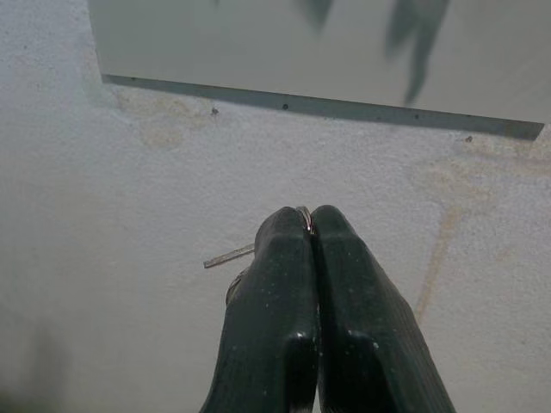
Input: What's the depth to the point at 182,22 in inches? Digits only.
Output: 8.8
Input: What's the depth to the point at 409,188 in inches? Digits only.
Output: 9.1
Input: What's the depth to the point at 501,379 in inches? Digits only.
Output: 11.2
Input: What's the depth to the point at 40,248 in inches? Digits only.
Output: 15.4
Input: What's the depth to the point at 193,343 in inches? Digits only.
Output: 15.4
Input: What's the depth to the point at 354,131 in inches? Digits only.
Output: 8.8
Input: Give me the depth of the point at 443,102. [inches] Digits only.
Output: 7.8
